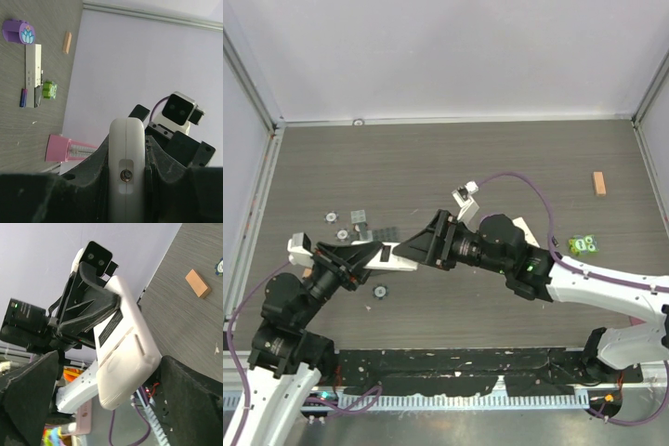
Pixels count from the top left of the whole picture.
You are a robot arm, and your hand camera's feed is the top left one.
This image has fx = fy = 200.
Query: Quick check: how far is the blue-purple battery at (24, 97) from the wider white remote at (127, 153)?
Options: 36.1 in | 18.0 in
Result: 18.0 in
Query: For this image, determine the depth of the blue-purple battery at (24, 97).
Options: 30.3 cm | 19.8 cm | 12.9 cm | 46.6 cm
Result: 46.6 cm
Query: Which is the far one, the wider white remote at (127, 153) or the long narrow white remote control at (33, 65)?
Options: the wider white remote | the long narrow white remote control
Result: the long narrow white remote control
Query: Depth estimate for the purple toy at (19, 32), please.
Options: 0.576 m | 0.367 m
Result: 0.367 m
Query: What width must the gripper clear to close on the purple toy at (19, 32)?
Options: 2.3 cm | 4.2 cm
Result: 4.2 cm
